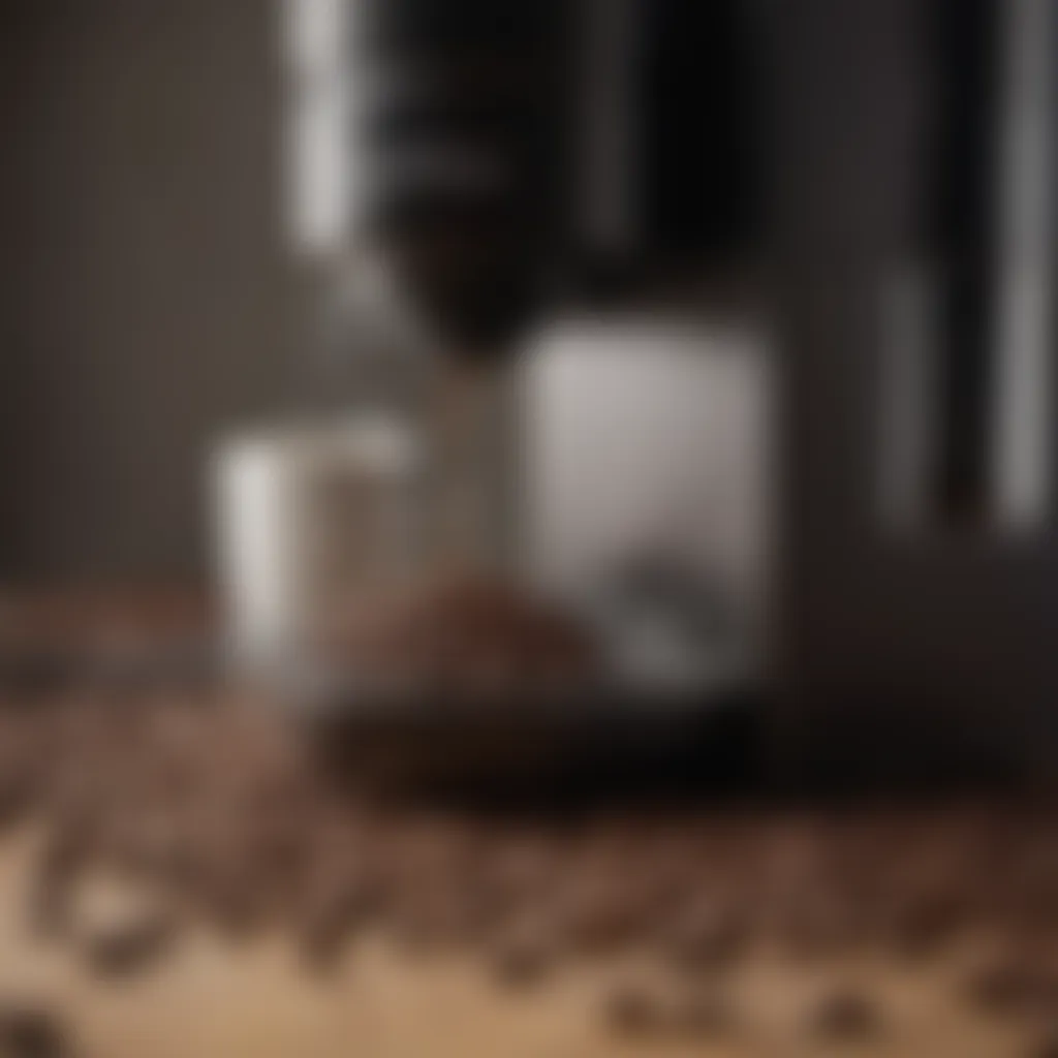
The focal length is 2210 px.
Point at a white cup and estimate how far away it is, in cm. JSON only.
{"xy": [312, 526], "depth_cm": 52.2}
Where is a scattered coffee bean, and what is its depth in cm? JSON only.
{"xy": [129, 943], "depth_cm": 33.7}
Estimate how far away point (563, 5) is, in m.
0.414
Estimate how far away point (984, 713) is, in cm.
42.8
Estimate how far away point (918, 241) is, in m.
0.420
